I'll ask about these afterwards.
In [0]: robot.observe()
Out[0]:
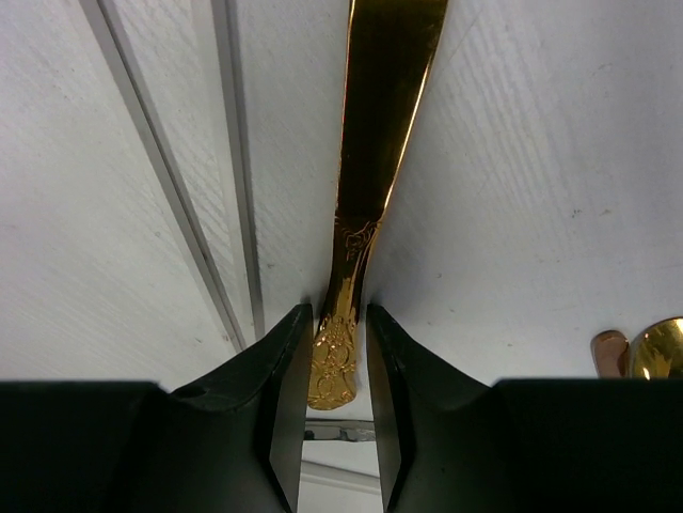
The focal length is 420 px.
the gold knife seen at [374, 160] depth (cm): 10.4
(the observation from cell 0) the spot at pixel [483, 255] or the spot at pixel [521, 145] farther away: spot at pixel [483, 255]
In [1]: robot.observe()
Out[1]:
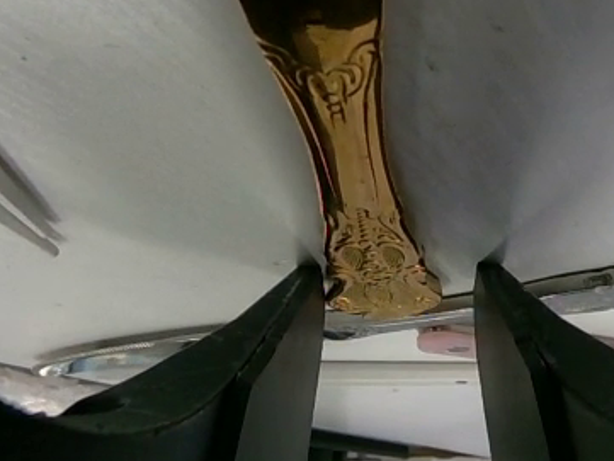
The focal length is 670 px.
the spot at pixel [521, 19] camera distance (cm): 6.8
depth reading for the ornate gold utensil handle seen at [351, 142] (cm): 9.1
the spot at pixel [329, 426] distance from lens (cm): 41.3
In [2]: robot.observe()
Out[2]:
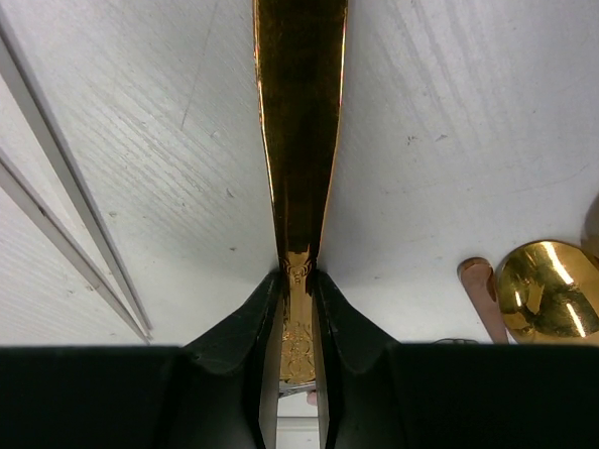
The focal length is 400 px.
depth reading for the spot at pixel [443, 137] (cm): 9.7
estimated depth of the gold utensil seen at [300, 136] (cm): 9.1
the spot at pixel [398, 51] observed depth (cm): 8.1
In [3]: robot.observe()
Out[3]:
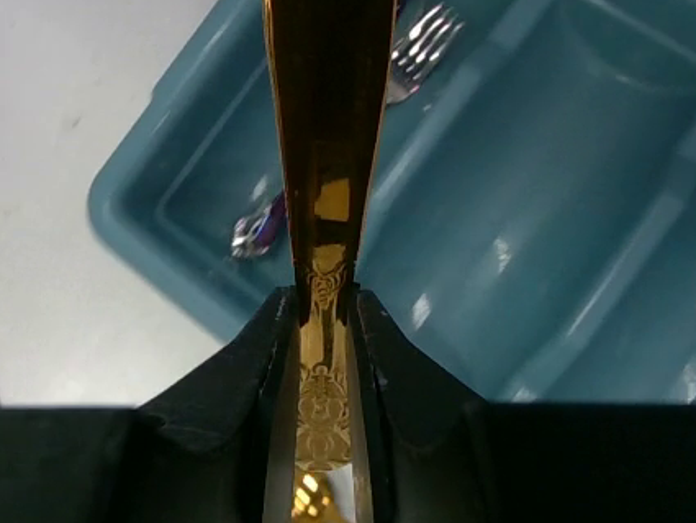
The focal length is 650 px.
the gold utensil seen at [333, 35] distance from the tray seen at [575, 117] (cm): 34.7
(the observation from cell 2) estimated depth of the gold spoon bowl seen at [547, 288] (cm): 13.5
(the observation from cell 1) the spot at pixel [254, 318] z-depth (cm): 10.8
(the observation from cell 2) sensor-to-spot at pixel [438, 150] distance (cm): 10.0
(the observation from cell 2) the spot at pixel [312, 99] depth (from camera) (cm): 8.4
